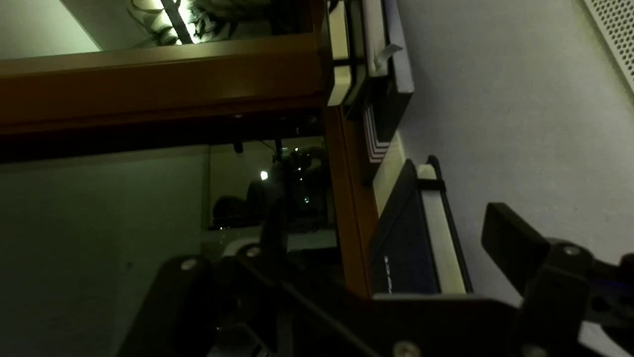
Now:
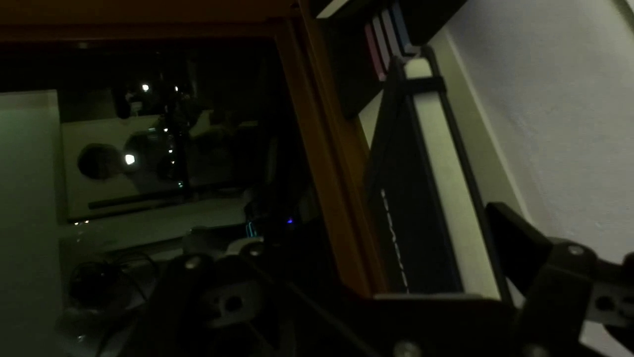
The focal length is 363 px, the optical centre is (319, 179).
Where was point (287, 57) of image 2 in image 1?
[330, 124]
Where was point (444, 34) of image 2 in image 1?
[396, 133]
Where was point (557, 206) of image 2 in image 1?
hidden
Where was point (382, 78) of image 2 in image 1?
[371, 160]
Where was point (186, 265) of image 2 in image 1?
on the gripper
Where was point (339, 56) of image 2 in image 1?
[356, 131]
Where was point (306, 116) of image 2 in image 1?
[339, 176]
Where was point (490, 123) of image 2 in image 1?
hidden
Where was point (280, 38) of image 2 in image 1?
[326, 107]
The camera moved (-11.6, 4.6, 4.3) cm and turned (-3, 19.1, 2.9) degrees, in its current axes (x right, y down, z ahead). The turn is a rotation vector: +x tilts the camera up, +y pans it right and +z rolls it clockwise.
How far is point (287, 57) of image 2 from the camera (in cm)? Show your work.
Match in image 1: (330, 124)
Lens distortion: small
Without the rotation = (330, 124) rotated by (3, -19.1, -2.9) degrees = (201, 104)
Disparity in x = 201 - 287 = -86 px
Pixels from centre = 201 - 319 = -118 px
Depth = (focal length · move right - pixels from centre · move ahead) / disparity = (363 · (-11.6) - (-118) · 4.3) / (-86) = (-4210.8 - (-507.4)) / (-86) = -3703.4 / (-86) = 43.1 cm
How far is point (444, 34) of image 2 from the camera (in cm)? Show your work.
Match in image 1: (396, 133)
Lens distortion: small
Without the rotation = (396, 133) rotated by (3, -19.1, -2.9) degrees = (271, 113)
Disparity in x = 271 - 444 = -173 px
Pixels from centre = 271 - 319 = -48 px
Depth = (focal length · move right - pixels from centre · move ahead) / disparity = (363 · (-11.6) - (-48) · 4.3) / (-173) = (-4210.8 - (-206.4)) / (-173) = -4004.4 / (-173) = 23.1 cm
